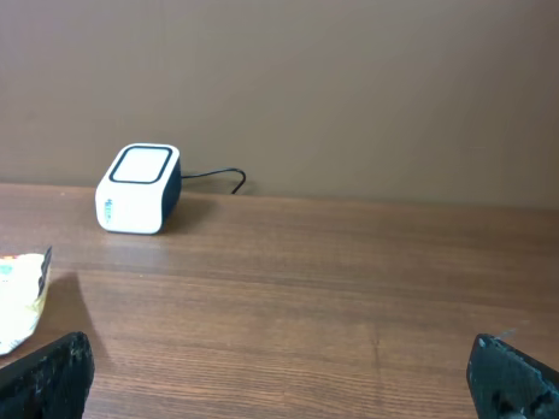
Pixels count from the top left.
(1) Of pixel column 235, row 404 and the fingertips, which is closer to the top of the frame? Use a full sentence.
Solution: The fingertips are nearer the top of the frame than pixel column 235, row 404.
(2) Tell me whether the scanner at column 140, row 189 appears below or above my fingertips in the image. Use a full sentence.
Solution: In the image, the scanner at column 140, row 189 is above the fingertips.
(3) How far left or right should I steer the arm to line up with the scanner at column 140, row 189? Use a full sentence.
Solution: To line the gripper up with the scanner at column 140, row 189, it needs to move 18.2 cm to the left.
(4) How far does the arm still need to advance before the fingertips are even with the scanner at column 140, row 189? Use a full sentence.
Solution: The forward distance from the fingertips along the gripper's pointing direction to the scanner at column 140, row 189 is 39.3 cm.
